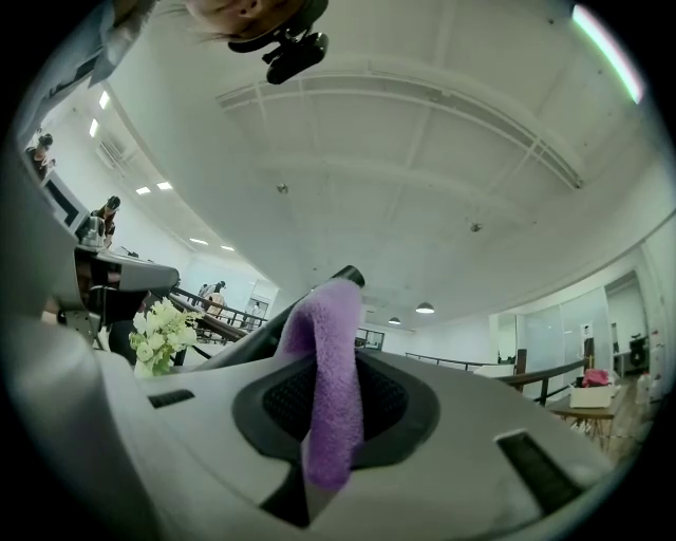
Q: Along the viewing direction, how far away is the spot at (279, 186)?
A: Around 2.14 m.
Q: which one is more distant the spot at (375, 203) or the spot at (389, 309)
A: The spot at (389, 309).
Q: How far is the spot at (431, 160) from where the picture was taken?
A: Around 1.88 m.
Q: the spot at (395, 170) further than 1 m from cam
A: Yes.
Q: Work out how far the spot at (310, 157) is from the camera's viewpoint.
A: Around 2.33 m.
Q: How far off is the spot at (468, 199) from whoever took this picture?
A: Around 2.18 m.
Q: how far the spot at (431, 160) from the spot at (375, 203)
A: Around 1.26 m.
